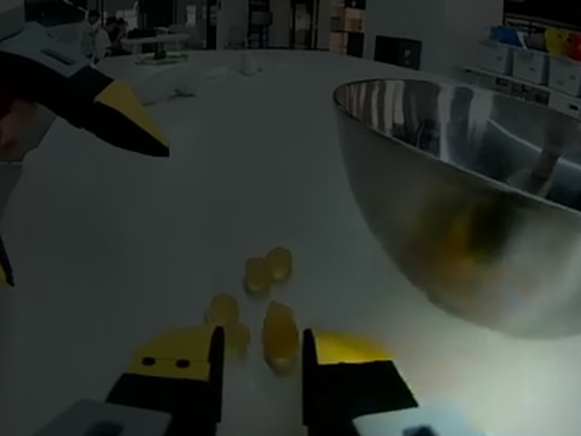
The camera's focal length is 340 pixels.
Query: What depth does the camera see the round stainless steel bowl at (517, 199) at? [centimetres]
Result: Approximately 6.3 centimetres.
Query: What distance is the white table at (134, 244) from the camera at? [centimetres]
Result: Approximately 18.1 centimetres.
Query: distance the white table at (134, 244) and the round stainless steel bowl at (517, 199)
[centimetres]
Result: Approximately 18.3 centimetres.
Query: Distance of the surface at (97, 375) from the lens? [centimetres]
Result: Approximately 10.7 centimetres.
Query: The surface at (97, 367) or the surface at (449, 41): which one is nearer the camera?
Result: The surface at (97, 367).
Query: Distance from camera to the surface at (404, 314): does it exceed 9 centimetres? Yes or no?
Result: Yes.
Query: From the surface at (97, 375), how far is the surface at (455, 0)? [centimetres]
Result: Approximately 297.5 centimetres.
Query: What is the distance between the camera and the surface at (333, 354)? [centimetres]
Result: Approximately 9.2 centimetres.
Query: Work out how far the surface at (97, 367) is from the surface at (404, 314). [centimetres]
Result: Approximately 13.5 centimetres.
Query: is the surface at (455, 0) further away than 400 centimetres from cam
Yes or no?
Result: No.
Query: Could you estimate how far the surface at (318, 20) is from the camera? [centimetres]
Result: Approximately 532.6 centimetres.
